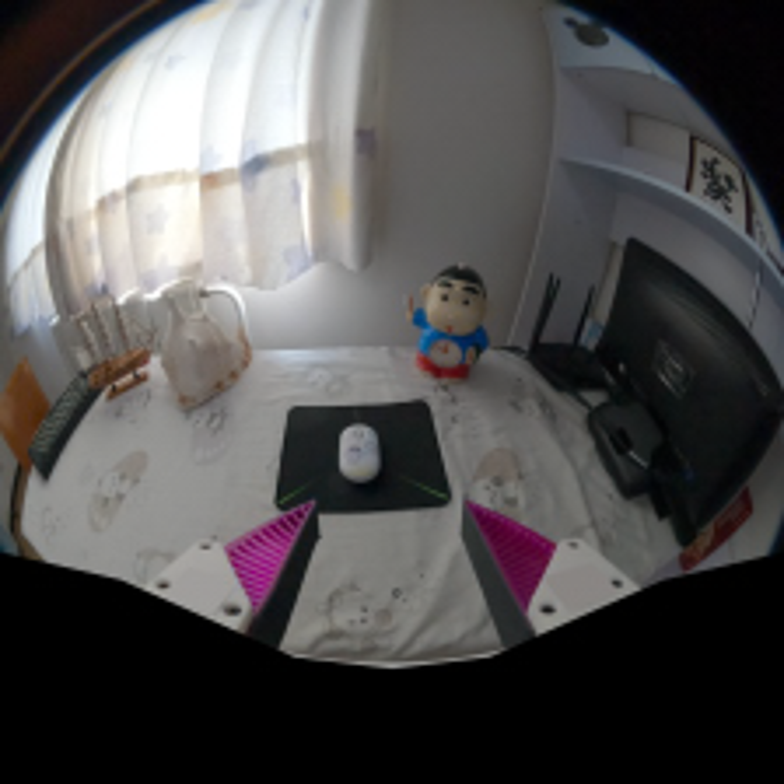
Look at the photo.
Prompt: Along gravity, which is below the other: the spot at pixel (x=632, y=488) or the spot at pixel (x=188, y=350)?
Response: It's the spot at pixel (x=632, y=488).

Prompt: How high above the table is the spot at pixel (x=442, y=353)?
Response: It's 0.063m up.

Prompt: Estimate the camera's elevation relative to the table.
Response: The camera is at 0.392m.

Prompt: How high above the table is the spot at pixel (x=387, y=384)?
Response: It's 0.000m up.

